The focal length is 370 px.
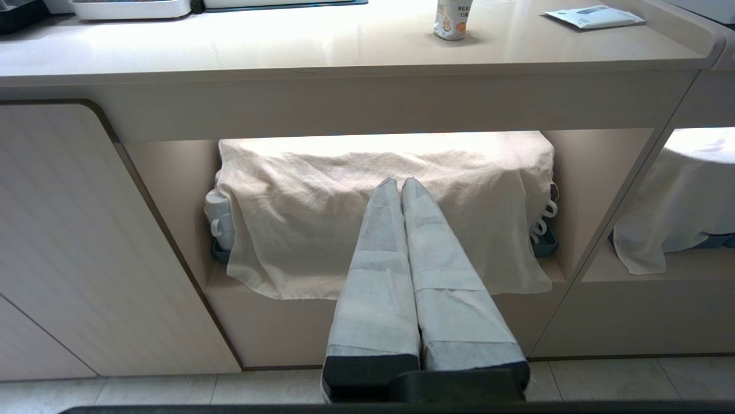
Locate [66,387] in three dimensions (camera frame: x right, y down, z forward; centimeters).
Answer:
(-88.1, 51.4, 107.9)

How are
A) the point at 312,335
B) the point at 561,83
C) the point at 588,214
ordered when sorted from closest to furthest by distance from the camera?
the point at 561,83, the point at 588,214, the point at 312,335

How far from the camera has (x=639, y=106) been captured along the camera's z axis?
544mm

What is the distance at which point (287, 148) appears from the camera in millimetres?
840

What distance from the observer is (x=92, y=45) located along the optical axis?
1.868ft

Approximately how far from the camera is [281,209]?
0.807m

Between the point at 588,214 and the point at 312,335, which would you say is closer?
the point at 588,214

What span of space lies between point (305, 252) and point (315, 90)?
42.3cm

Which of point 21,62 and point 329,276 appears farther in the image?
point 329,276

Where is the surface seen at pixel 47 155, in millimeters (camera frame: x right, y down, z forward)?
(-490, -84, 566)

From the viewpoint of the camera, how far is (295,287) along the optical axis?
2.732ft

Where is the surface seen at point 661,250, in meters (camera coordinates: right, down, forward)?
(0.691, 0.093, 0.879)

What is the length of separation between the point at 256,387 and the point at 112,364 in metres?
0.398

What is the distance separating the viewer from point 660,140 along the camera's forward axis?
23.24 inches

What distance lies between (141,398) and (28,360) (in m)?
0.309

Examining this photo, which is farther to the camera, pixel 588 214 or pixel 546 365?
pixel 546 365

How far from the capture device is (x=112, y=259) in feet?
2.400

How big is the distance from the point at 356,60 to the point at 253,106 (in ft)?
0.515

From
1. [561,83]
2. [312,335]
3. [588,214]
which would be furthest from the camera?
[312,335]

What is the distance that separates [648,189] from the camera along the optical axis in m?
0.839

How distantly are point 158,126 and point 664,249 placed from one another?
3.564 feet

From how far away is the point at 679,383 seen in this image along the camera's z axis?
1079 mm

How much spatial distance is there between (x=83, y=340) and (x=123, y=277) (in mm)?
343
